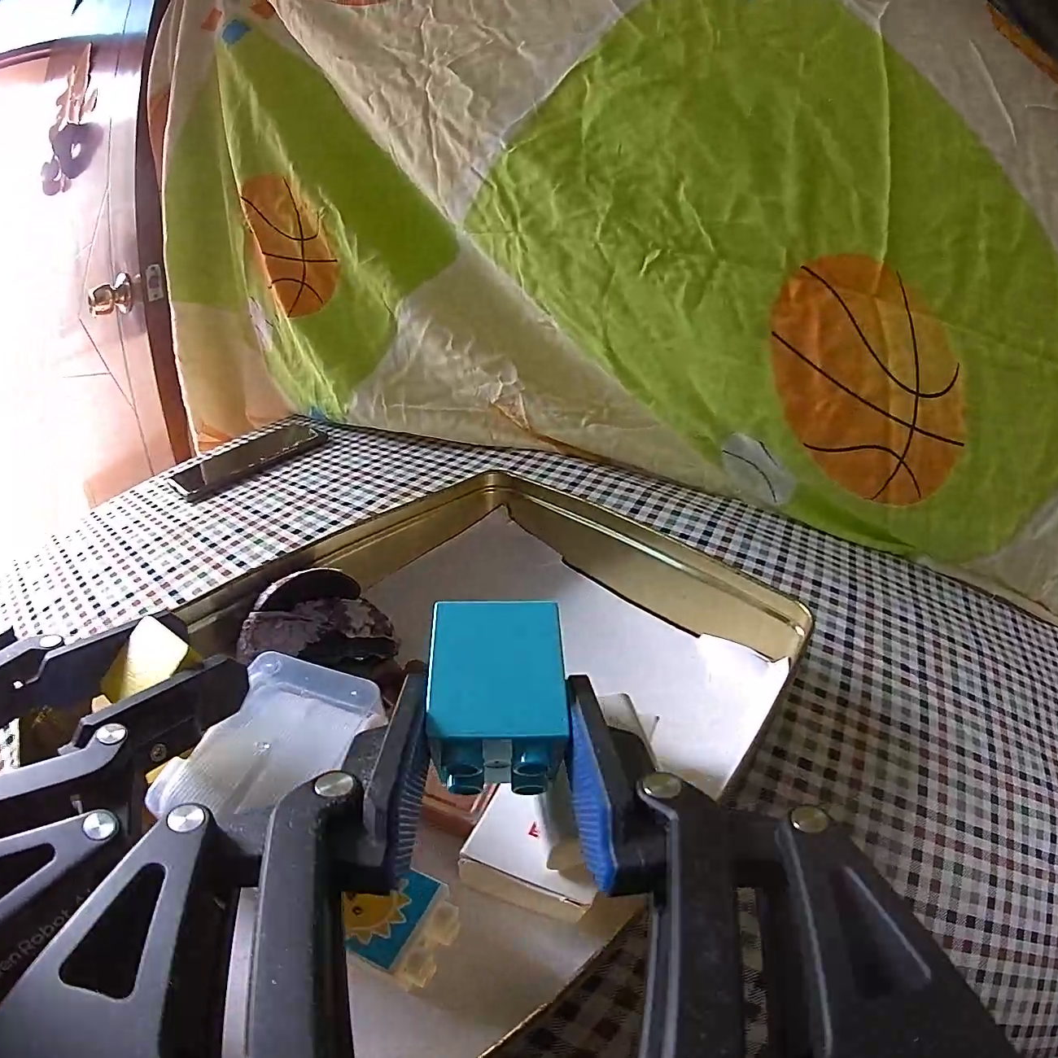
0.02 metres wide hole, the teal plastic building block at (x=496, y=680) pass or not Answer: No
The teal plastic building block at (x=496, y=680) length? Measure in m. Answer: 0.045 metres
